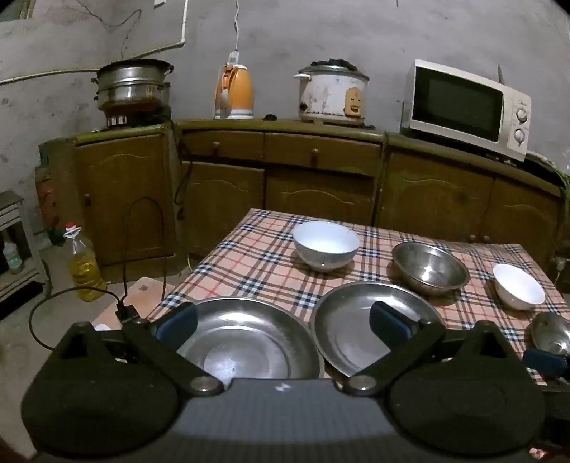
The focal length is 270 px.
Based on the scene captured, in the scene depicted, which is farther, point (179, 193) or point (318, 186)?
point (179, 193)

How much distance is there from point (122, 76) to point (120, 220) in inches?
23.88

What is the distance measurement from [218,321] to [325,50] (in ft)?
4.253

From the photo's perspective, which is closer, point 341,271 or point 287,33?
point 341,271

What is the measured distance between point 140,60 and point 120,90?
0.144m

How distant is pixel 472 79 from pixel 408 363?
3.178 ft

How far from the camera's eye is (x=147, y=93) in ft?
2.925

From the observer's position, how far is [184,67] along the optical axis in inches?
52.22

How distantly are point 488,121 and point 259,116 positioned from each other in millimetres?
1093

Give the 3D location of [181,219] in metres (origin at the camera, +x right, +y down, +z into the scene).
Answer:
(-0.458, -0.058, 1.123)

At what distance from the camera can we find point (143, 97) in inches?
34.87

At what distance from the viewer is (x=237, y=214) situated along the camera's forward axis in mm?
1009

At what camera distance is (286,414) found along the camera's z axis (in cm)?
4.8

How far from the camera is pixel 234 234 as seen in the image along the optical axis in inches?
24.30

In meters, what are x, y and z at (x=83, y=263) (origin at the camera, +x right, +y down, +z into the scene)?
(-0.869, 0.129, 0.906)

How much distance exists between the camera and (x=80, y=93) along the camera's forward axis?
134.6 cm

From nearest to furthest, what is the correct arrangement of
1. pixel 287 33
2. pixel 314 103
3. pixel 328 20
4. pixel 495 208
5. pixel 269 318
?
pixel 269 318 < pixel 495 208 < pixel 314 103 < pixel 328 20 < pixel 287 33

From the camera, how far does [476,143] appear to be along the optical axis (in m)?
0.696

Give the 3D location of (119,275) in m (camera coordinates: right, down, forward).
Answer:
(-0.781, 0.199, 1.072)

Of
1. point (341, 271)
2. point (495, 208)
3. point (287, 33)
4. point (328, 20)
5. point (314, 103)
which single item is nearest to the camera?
point (341, 271)

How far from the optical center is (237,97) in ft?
3.107

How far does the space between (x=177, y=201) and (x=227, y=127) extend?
15.60 inches

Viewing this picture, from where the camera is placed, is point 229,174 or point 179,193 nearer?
point 229,174
